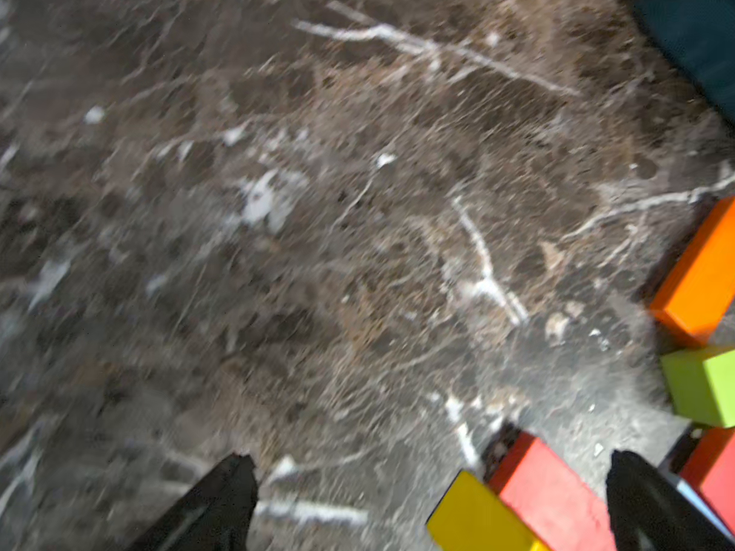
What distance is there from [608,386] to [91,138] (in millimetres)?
275

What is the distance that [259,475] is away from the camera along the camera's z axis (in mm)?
188

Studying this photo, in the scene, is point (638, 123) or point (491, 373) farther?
point (638, 123)

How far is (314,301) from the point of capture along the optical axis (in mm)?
199

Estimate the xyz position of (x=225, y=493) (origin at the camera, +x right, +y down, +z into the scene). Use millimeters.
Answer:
(-28, 41, 91)

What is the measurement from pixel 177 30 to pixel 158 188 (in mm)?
78

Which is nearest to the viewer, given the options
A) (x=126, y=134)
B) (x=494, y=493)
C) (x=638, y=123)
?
(x=494, y=493)

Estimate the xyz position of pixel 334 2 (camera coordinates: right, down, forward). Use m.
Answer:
(-0.018, -0.142, 0.220)

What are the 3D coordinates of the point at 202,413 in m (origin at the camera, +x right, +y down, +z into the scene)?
(-0.067, 0.053, 0.190)

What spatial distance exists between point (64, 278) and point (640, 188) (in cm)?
29.3

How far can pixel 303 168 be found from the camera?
20.7 centimetres

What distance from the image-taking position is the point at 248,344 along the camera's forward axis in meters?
0.195

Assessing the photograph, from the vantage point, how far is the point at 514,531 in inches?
6.64

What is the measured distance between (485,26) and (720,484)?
0.848ft

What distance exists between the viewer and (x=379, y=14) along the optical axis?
0.726 feet

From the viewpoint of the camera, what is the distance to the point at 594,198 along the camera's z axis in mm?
216

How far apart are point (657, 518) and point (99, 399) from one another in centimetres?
19.8

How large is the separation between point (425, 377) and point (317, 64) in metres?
0.161

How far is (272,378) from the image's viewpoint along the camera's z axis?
7.62 inches

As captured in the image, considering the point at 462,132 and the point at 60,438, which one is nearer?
the point at 60,438

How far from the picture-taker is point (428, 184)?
21.0 centimetres

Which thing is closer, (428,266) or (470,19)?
(428,266)

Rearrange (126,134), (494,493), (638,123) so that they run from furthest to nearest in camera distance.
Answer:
(638,123), (126,134), (494,493)
